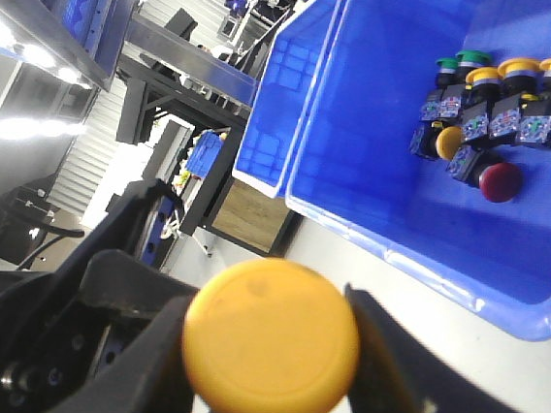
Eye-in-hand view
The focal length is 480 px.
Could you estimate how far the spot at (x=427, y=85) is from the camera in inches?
24.1 in
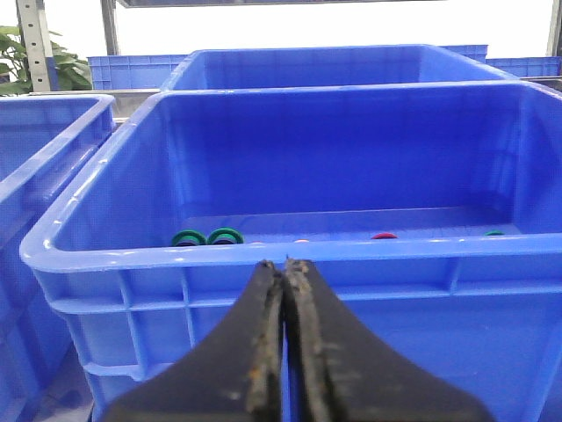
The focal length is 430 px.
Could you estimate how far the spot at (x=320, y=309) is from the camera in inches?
3.5 in
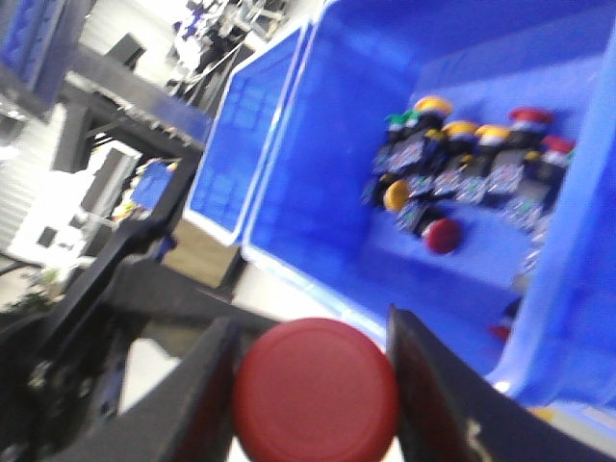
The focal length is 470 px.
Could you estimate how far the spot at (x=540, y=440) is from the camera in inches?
2.5 in
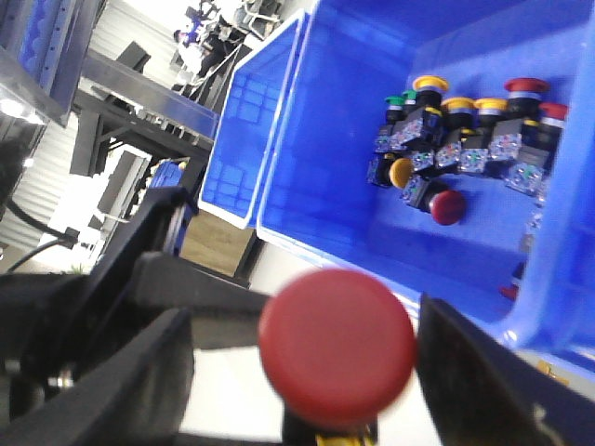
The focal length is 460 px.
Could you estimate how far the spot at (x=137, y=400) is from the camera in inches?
3.2 in
